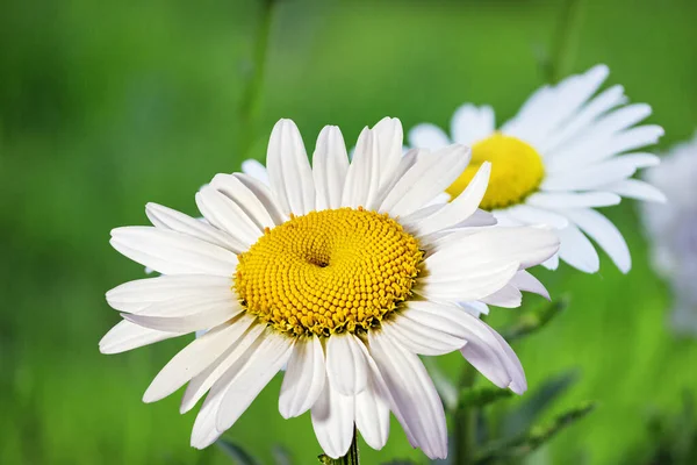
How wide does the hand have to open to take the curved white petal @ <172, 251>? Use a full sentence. The curved white petal @ <172, 251> is approximately 0.007 m in width.
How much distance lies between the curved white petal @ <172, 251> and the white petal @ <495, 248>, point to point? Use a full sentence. Measured in 3D, the distance from the curved white petal @ <172, 251> to the white petal @ <495, 248> is 0.054 m.
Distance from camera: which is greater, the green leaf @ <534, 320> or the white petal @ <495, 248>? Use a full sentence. When the green leaf @ <534, 320> and the white petal @ <495, 248> are compared by camera distance, the farther is the green leaf.
